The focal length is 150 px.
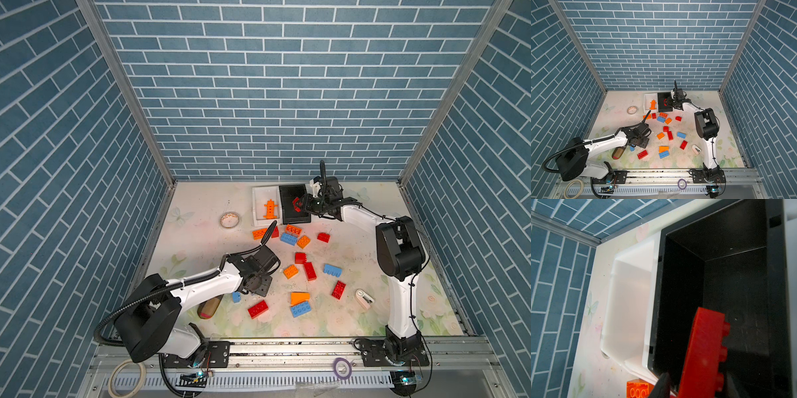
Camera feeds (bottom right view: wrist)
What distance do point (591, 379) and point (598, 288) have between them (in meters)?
0.25

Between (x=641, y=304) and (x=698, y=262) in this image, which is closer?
(x=698, y=262)

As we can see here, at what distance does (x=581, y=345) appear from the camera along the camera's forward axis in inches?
22.01

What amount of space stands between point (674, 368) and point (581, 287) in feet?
1.95

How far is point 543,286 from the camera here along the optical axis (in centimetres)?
58.1

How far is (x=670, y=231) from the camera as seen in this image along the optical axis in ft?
0.52

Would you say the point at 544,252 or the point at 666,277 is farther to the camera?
the point at 544,252

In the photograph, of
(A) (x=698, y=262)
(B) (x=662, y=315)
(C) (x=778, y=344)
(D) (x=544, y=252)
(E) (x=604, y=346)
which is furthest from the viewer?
(D) (x=544, y=252)

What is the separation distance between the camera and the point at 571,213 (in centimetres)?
48.5

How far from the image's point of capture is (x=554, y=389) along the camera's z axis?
2.028 feet

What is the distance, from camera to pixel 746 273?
15.9cm

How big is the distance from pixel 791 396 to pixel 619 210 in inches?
18.35

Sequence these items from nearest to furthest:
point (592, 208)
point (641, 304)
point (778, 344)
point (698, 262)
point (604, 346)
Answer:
point (778, 344) < point (698, 262) < point (604, 346) < point (641, 304) < point (592, 208)

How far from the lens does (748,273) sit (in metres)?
0.16

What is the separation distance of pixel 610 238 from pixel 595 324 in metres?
0.28

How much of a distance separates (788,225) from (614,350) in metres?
0.26

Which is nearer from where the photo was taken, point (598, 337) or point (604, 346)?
point (604, 346)

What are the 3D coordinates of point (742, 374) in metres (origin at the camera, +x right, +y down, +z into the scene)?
(0.086, 0.078, 0.149)

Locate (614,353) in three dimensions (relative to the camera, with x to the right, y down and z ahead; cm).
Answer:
(-7.3, 7.9, 24.9)

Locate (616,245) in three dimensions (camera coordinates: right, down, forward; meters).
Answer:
(-0.134, -0.147, 0.470)

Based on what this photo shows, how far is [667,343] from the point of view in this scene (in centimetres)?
15.8

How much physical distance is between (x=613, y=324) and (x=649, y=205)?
270 mm

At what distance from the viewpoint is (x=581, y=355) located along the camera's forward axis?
1.801 ft
